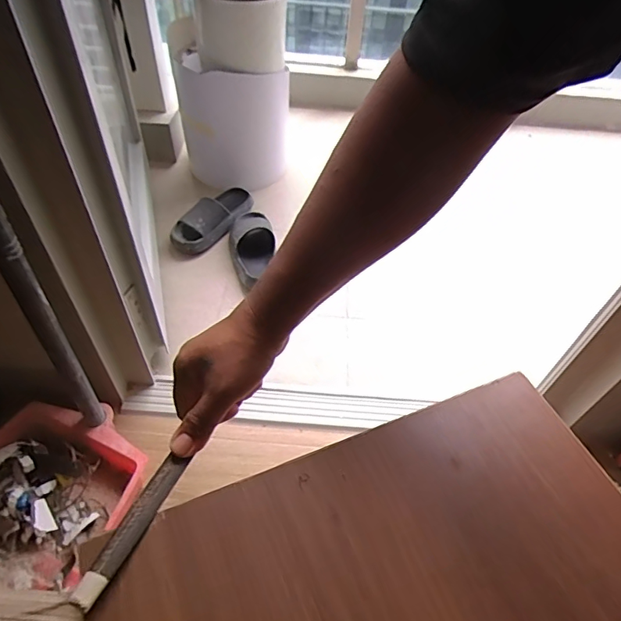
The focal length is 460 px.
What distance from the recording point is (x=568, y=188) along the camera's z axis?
1.745 metres

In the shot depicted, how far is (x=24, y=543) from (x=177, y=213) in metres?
0.879

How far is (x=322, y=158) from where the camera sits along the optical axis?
5.770 feet

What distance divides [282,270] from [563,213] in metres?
1.790

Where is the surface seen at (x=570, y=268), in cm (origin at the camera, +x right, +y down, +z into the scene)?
(105.6, -17.1, 186.4)

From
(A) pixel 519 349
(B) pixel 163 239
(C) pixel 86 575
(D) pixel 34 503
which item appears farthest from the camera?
(A) pixel 519 349

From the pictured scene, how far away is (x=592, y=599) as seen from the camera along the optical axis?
0.305 meters

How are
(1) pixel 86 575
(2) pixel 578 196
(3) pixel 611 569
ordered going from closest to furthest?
(1) pixel 86 575, (3) pixel 611 569, (2) pixel 578 196

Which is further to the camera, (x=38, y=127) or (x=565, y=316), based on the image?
(x=565, y=316)

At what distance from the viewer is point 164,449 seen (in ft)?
2.532

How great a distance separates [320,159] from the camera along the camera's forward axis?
5.762 feet

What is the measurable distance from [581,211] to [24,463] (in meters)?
1.943

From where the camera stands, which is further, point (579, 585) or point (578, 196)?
point (578, 196)

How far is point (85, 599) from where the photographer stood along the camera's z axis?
277 millimetres

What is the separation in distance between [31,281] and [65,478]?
361mm

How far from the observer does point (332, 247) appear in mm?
358

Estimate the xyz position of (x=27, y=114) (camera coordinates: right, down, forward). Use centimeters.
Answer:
(-32.0, -22.1, 51.9)

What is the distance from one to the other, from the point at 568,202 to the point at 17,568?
1.968m

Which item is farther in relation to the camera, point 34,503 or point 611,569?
point 34,503

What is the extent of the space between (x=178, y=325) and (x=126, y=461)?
0.348 metres

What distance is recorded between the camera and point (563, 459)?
0.362 m

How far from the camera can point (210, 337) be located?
0.375 m

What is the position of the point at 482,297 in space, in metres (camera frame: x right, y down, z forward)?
(0.727, -0.055, 1.932)
